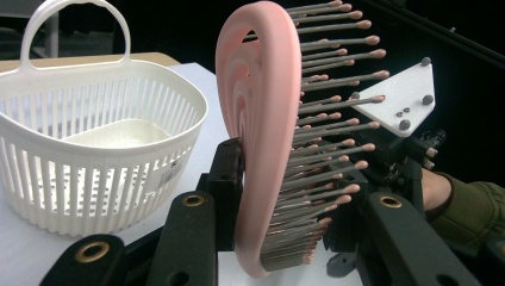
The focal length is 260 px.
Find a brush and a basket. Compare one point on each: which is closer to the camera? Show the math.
Brush: at (275, 113), depth ≈ 5.7 cm
Basket: at (103, 120), depth ≈ 26.8 cm
Comparison: 5.7 < 26.8
Closer to the camera: brush
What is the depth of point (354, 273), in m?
0.294
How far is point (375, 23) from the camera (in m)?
1.089
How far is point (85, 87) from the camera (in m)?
0.229
